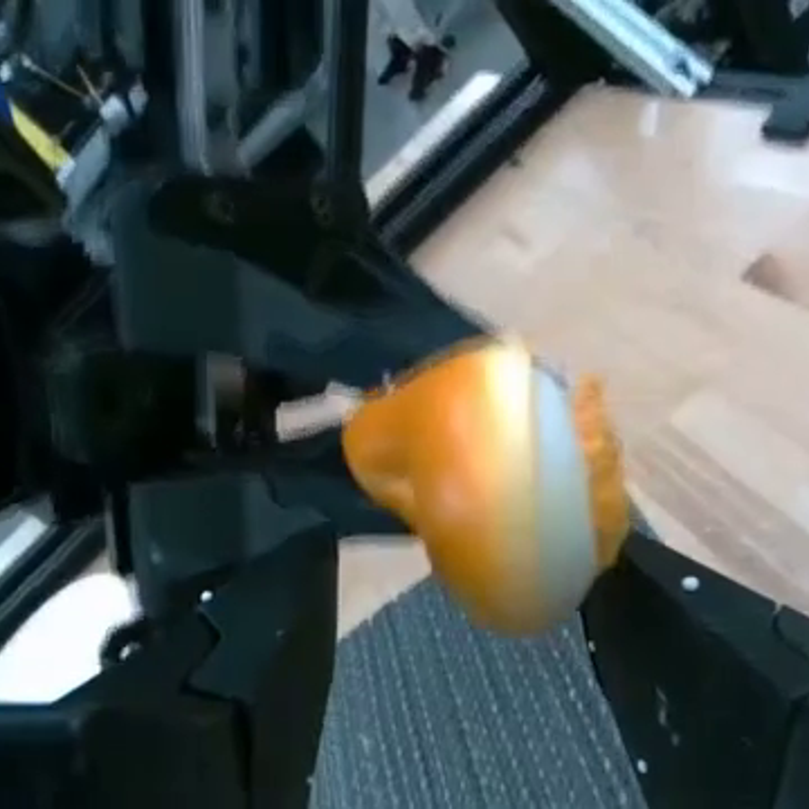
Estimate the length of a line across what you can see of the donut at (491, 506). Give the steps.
Physical span ≈ 3.2 cm
Opposite edges: (422, 365), (599, 574)
Apparent span = √((599 - 422)² + (574 - 365)²) = 274 px
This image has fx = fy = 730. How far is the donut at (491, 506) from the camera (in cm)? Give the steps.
Distance = focal length · physical span / apparent span = 730 · 3.2 / 274 = 8.5 cm
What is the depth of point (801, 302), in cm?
28.1
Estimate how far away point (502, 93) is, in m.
0.56
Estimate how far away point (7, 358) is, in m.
0.14
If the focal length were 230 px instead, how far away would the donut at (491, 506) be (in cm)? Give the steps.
Distance = focal length · physical span / apparent span = 230 · 3.2 / 274 = 2.7 cm
